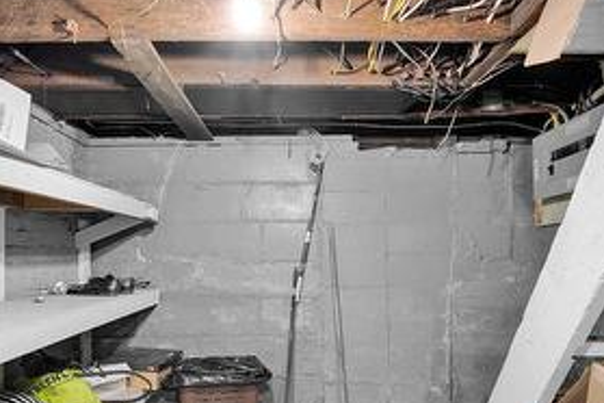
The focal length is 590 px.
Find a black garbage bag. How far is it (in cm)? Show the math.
Location: (217, 373)
Endpoints: (165, 380), (267, 369)
Size in the image = √((267 - 165)² + (380 - 369)²) = 103 px
True size ≈ 44.7 cm
Depth = focal length × true size / size in the image = 590 × 44.7 / 103 = 256.0 cm
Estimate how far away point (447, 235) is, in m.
2.919
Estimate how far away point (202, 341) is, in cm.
297.1
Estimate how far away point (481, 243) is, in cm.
291.5
